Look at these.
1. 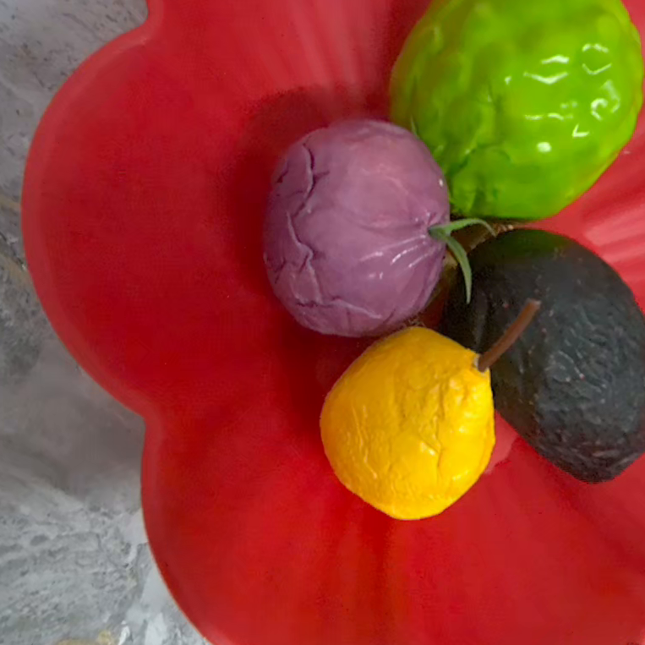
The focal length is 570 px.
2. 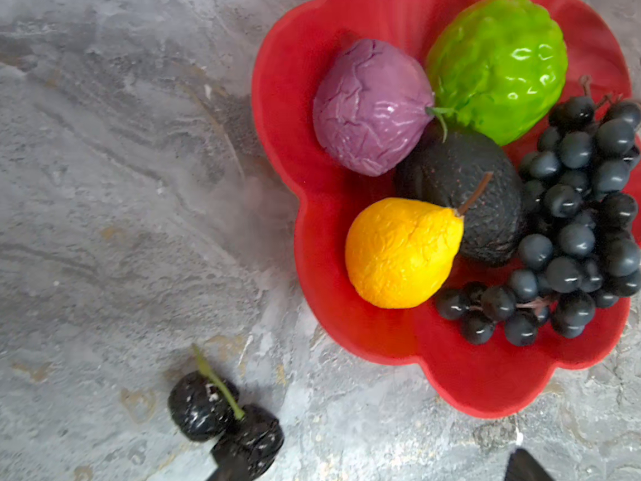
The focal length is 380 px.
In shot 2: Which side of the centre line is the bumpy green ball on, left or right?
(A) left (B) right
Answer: (B) right
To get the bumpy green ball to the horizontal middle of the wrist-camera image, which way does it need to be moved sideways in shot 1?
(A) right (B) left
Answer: (B) left
